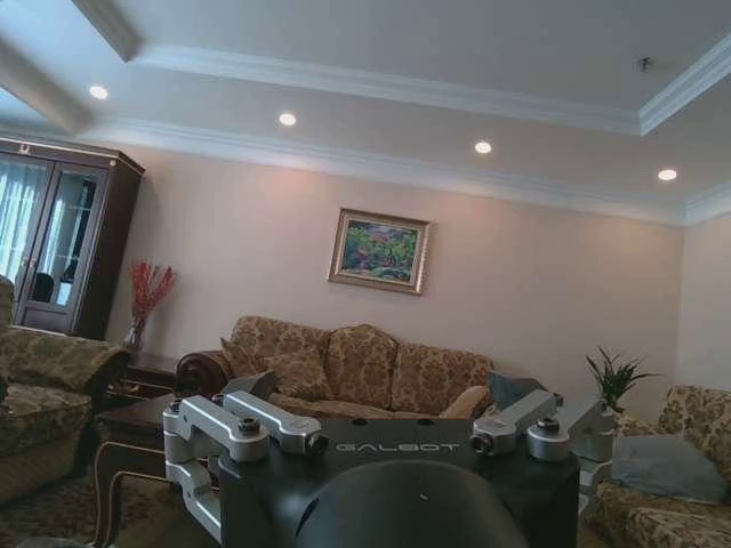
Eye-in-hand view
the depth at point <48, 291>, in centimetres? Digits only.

343

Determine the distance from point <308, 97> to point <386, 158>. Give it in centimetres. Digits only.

100

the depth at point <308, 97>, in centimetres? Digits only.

310

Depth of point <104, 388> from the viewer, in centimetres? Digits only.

229

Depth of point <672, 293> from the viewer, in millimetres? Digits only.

3723

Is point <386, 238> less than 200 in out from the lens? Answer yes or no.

Yes

